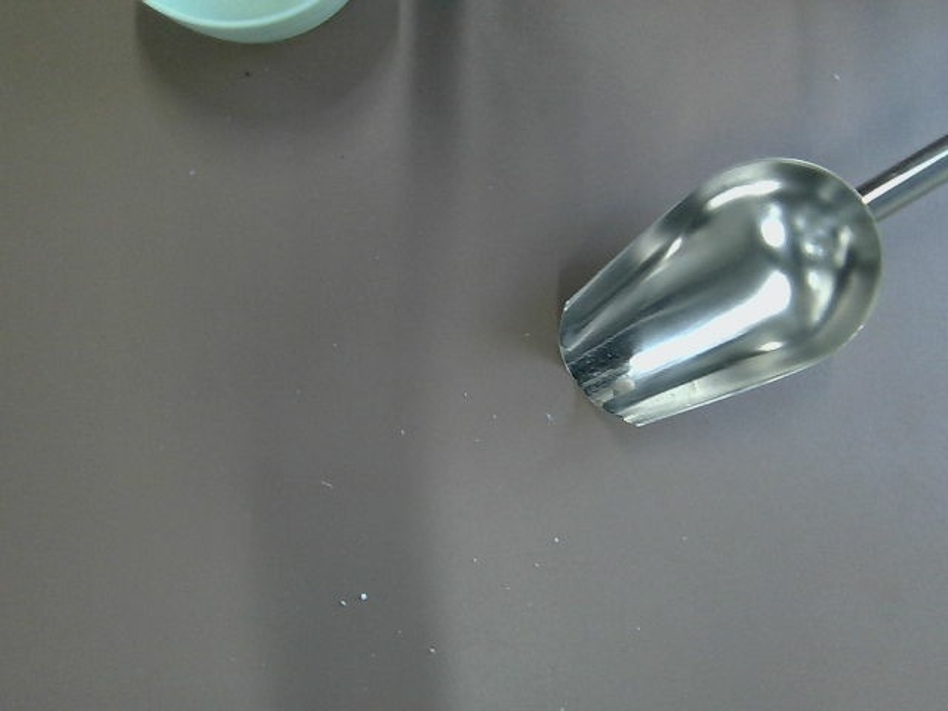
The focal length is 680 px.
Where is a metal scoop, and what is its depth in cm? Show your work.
Pixel: (751, 280)
Endpoints: (726, 170), (799, 369)
Size in pixels = √((799 − 726)² + (369 − 170)²) = 212 px
Physical size ≈ 10.0 cm
Distance = focal length × physical size ÷ size in pixels = 680 × 10.0 ÷ 212 = 32.1 cm
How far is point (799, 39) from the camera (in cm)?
35.0
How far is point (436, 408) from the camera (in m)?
0.351
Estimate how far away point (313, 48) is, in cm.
35.4
